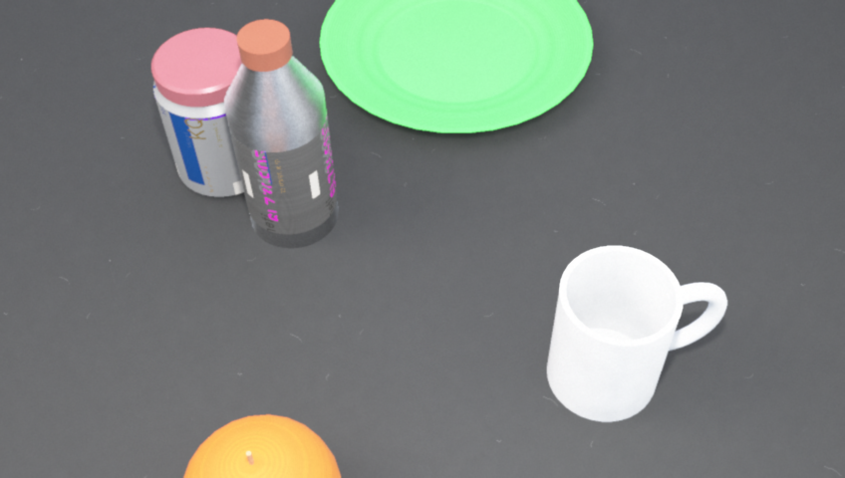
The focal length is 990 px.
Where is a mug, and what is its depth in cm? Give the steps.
Pixel: (622, 312)
Opposite edges: (586, 417), (658, 261)
Apparent size = sqrt((658 - 586)^2 + (417 - 261)^2) = 172 px
Real size ≈ 10.3 cm
Depth = focal length * real size / apparent size = 990 * 10.3 / 172 = 59.3 cm
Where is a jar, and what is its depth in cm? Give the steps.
Pixel: (198, 108)
Opposite edges: (196, 29), (198, 192)
Apparent size = sqrt((198 - 196)^2 + (192 - 29)^2) = 163 px
Real size ≈ 11.2 cm
Depth = focal length * real size / apparent size = 990 * 11.2 / 163 = 68.0 cm
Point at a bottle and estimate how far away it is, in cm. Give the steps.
Pixel: (281, 139)
Opposite edges: (233, 144), (327, 123)
Apparent size = sqrt((327 - 233)^2 + (144 - 123)^2) = 96 px
Real size ≈ 5.8 cm
Depth = focal length * real size / apparent size = 990 * 5.8 / 96 = 59.8 cm
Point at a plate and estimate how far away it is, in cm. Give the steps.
Pixel: (456, 59)
Opposite edges: (325, 66), (587, 66)
Apparent size = 587 - 325 = 262 px
Real size ≈ 19.9 cm
Depth = focal length * real size / apparent size = 990 * 19.9 / 262 = 75.2 cm
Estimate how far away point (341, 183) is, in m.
0.702
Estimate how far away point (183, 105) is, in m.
0.625
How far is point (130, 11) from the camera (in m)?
0.824
